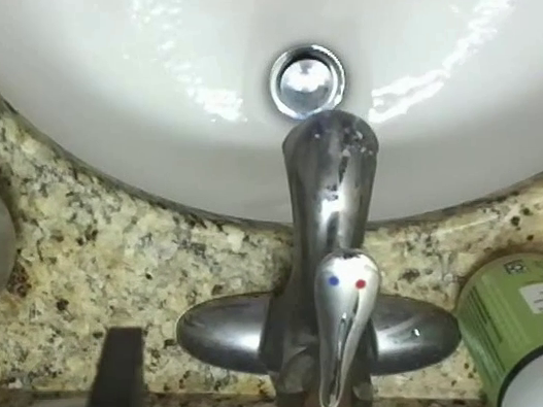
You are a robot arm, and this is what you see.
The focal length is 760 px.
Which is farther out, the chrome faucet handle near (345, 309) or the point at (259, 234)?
point at (259, 234)
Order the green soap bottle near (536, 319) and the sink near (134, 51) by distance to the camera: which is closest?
green soap bottle
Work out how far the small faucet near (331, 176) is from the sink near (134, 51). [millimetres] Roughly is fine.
145
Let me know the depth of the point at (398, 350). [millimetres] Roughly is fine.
425
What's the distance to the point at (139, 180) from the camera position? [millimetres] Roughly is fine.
432
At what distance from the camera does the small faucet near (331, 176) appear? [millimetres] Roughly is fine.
331
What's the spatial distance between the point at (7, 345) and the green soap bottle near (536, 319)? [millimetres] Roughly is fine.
304
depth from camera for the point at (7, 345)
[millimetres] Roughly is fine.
453
